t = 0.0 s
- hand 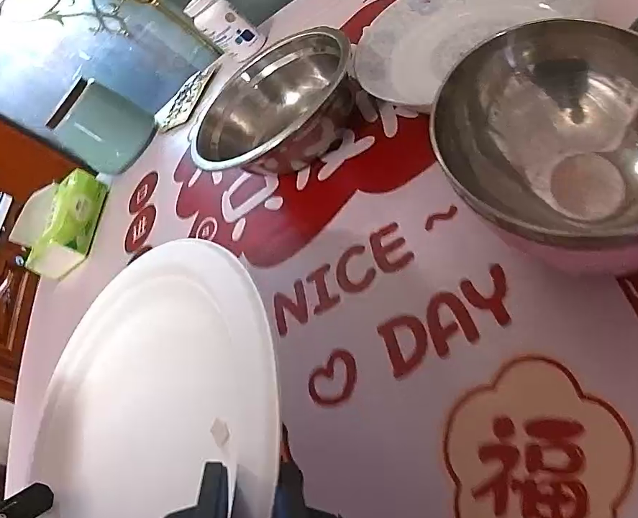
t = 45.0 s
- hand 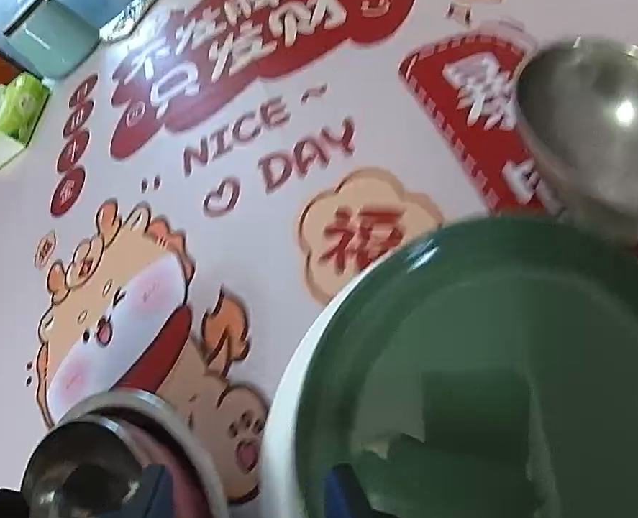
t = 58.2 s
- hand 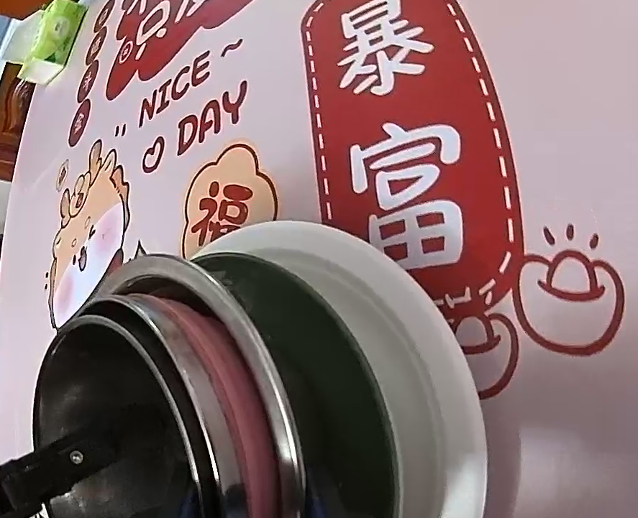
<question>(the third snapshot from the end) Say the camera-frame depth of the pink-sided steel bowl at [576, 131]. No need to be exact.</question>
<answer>17 centimeters</answer>
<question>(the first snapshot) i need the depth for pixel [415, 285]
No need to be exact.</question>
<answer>22 centimeters</answer>
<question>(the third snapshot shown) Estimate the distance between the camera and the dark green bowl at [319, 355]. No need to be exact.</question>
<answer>15 centimeters</answer>
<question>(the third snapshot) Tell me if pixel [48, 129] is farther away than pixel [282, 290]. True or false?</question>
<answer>true</answer>
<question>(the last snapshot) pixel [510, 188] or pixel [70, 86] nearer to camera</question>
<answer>pixel [510, 188]</answer>
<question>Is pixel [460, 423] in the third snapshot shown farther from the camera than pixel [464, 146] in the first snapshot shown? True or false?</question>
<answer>false</answer>
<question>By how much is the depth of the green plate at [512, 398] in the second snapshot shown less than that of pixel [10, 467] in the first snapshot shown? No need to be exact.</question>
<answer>26 centimeters</answer>
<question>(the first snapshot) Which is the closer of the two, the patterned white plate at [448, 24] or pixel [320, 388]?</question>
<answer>pixel [320, 388]</answer>
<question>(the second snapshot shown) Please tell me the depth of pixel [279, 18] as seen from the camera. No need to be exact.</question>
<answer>39 centimeters</answer>
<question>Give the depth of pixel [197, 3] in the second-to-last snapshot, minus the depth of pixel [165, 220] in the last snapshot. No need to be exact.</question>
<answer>19 centimeters</answer>
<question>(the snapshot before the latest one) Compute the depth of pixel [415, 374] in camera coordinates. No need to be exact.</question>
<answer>17 centimeters</answer>
